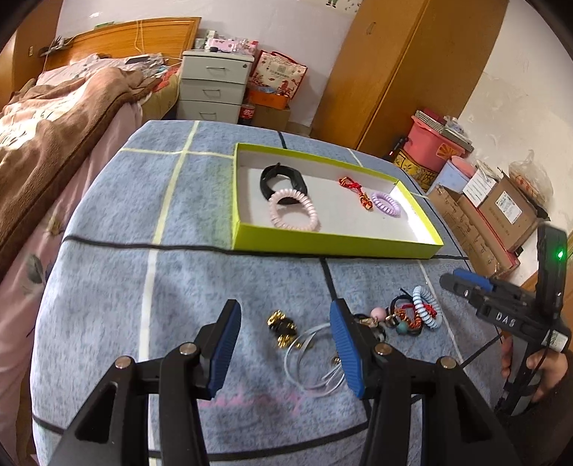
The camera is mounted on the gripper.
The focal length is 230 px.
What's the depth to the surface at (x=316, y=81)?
In this image, the depth of the surface at (x=316, y=81) is roughly 1.507 m.
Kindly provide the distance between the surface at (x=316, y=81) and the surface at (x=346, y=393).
A straight line from the surface at (x=316, y=81) to the surface at (x=346, y=393) would be 1.908 m long.
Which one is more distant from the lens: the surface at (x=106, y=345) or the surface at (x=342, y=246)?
Seen from the camera, of the surface at (x=106, y=345) and the surface at (x=342, y=246) the further one is the surface at (x=342, y=246).
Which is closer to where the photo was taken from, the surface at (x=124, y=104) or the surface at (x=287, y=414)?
The surface at (x=124, y=104) and the surface at (x=287, y=414) differ in depth, and the closer of them is the surface at (x=287, y=414).
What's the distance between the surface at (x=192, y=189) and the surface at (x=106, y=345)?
As the crow flies, the surface at (x=192, y=189) to the surface at (x=106, y=345) is 0.181 m.
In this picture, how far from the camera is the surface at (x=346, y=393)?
From the viewpoint of this photo, the surface at (x=346, y=393) is 0.136 m away.
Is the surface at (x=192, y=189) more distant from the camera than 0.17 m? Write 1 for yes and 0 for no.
1
